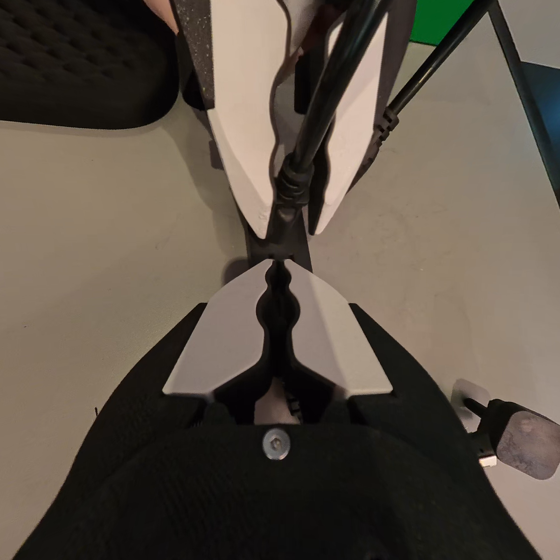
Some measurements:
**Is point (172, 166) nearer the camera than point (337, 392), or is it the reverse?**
It's point (337, 392).

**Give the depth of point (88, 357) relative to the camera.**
Maybe 136mm.

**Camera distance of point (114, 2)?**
I'd say 171mm.

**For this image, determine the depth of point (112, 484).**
44mm.

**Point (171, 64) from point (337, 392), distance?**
Approximately 244mm.

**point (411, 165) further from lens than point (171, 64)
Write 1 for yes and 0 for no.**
1

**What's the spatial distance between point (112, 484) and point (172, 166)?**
About 183mm.

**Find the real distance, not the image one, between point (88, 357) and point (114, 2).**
Close to 249mm.

